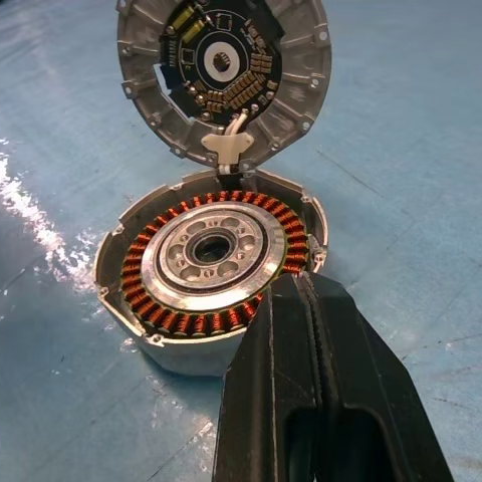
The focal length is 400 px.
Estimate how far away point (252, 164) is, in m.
0.187
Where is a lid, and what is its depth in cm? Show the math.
Location: (228, 75)
Endpoints: (123, 85), (327, 85)
Size in the image = 327 - 123 = 204 px
Physical size ≈ 9.3 cm
Distance from the camera = focal length · physical size / size in the image = 400 · 9.3 / 204 = 18.2 cm
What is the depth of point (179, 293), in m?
0.153
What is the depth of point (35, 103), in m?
0.378
